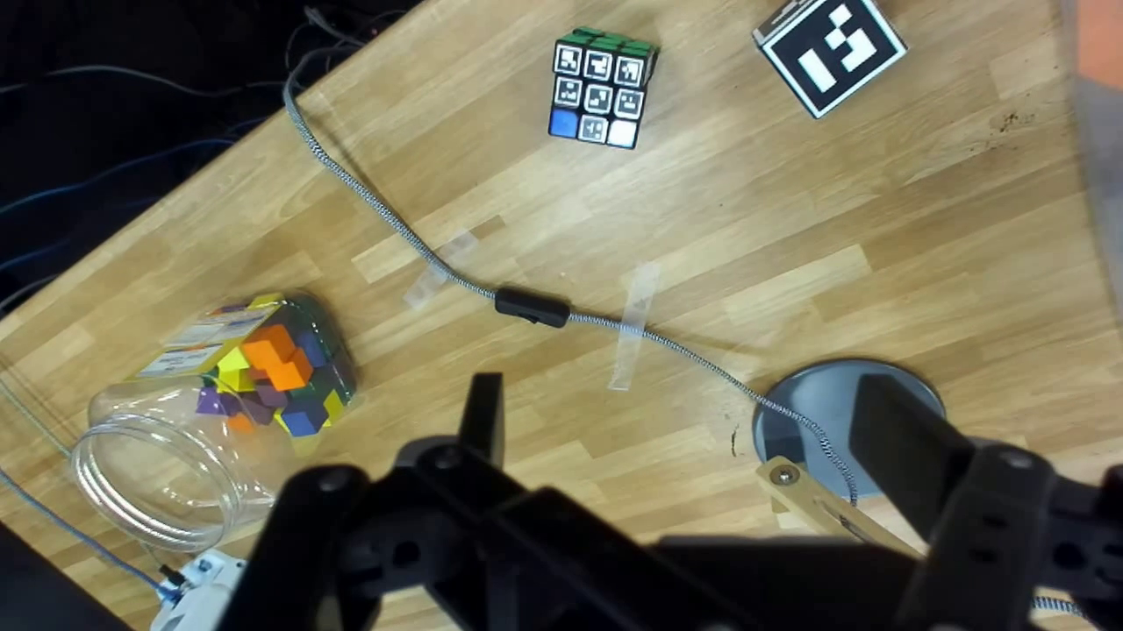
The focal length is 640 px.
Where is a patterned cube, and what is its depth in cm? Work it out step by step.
Pixel: (602, 62)
Edges: (555, 78), (644, 98)
Span in the image = √((644 - 555)² + (98 - 78)²) = 91 px
Physical span ≈ 5.3 cm
Distance from the camera = focal length · physical span / span in the image = 640 · 5.3 / 91 = 37.3 cm
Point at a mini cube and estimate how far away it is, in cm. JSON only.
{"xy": [828, 40], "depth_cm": 34.4}
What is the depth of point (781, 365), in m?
0.516
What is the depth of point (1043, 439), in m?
0.506
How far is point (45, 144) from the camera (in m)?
1.207
